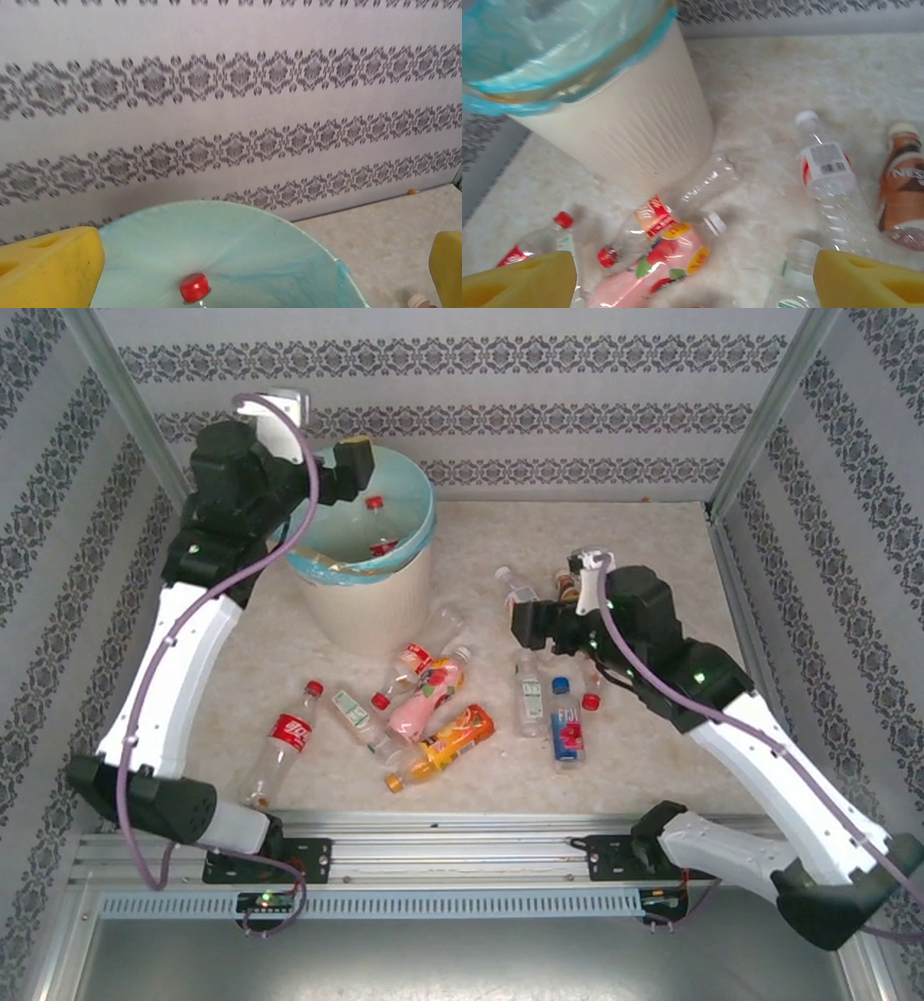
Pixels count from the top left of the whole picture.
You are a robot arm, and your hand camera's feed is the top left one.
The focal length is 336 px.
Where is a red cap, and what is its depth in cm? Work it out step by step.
Location: (194, 288)
Edge pixels: (180, 292), (207, 283)
Size in pixels = √((207 − 180)² + (292 − 283)²) = 28 px
True size ≈ 3.0 cm
Depth = focal length × true size ÷ size in pixels = 336 × 3.0 ÷ 28 = 36.0 cm
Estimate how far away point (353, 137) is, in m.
0.650
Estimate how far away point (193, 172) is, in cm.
54.8
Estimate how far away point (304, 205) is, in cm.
70.7
